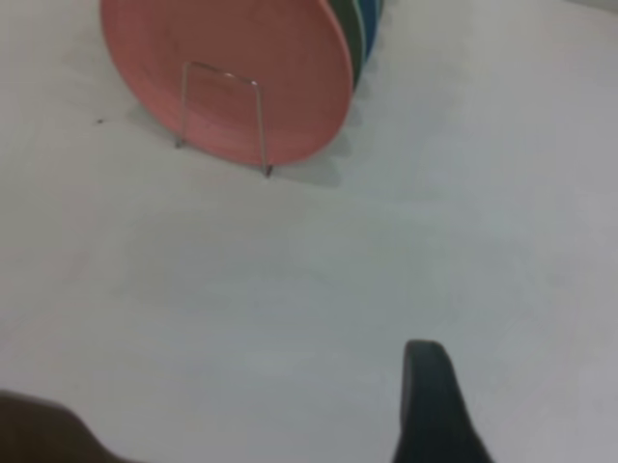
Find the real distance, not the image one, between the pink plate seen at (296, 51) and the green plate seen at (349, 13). about 4.8 centimetres
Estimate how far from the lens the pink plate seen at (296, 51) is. about 45.1 centimetres
